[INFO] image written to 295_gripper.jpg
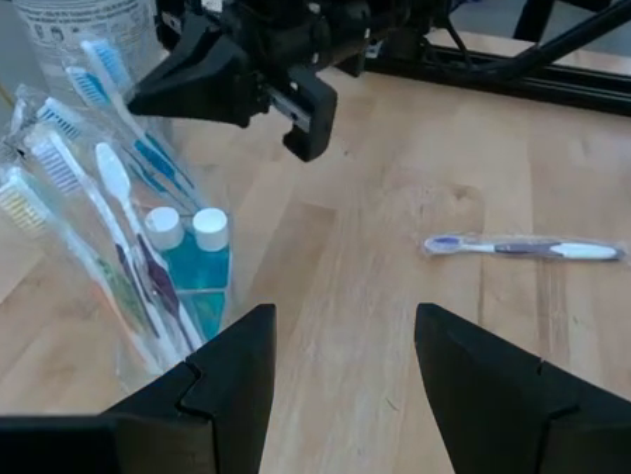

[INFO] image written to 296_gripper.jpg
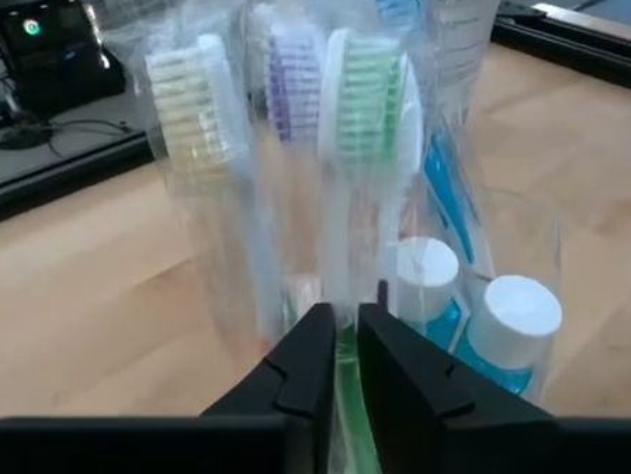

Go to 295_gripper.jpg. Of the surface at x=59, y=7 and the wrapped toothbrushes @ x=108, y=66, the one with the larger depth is the surface at x=59, y=7.
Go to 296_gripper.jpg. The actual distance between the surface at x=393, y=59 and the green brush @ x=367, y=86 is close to 0.8 cm.
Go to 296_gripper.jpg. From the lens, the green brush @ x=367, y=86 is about 9.9 cm away.
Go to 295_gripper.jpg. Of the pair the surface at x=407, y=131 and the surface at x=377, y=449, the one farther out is the surface at x=407, y=131.
